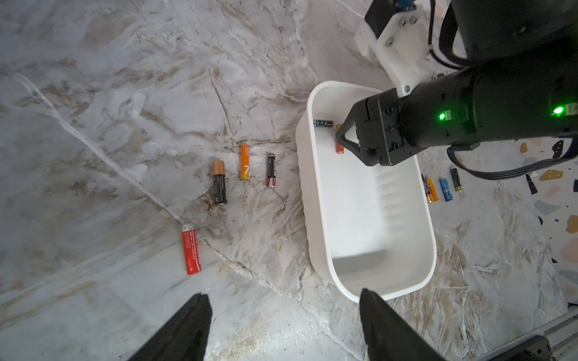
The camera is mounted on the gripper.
Relative to the gripper, the red battery at (x=191, y=248) is on the left.
The forward offset of the red battery at (x=191, y=248) from the gripper's fingertips along the tool axis is 98 mm.
